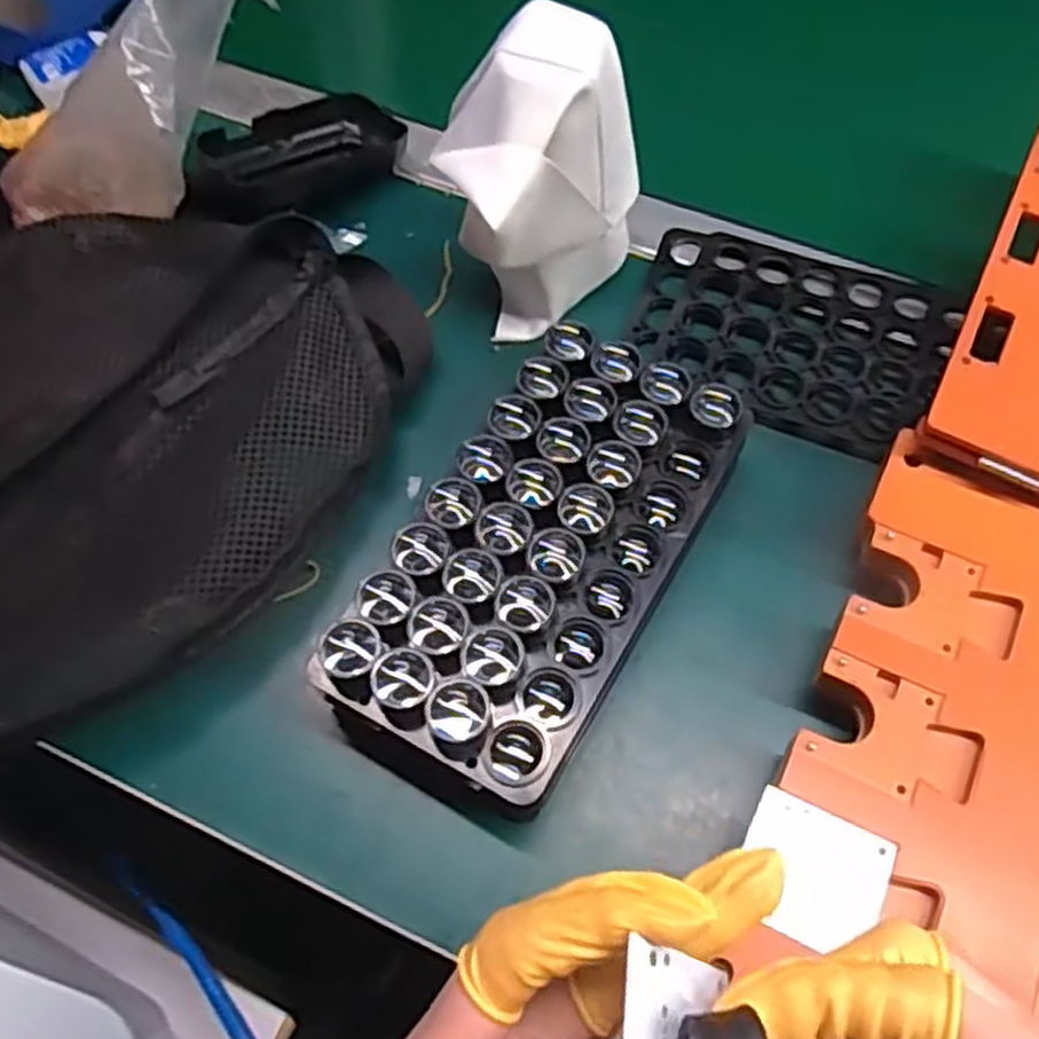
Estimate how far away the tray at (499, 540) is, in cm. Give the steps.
Endpoints: (644, 358), (398, 774)
True size ≈ 19.9 cm
Size in pixels = √((644 - 398)² + (774 - 358)²) = 483 px
Focal length ≈ 890 px
Depth = focal length × true size / size in pixels = 890 × 19.9 / 483 = 36.7 cm
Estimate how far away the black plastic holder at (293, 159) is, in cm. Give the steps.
Endpoints: (183, 196), (407, 130)
True size ≈ 12.6 cm
Size in pixels = √((407 - 183)² + (196 - 130)²) = 234 px
Depth = focal length × true size / size in pixels = 890 × 12.6 / 234 = 47.9 cm
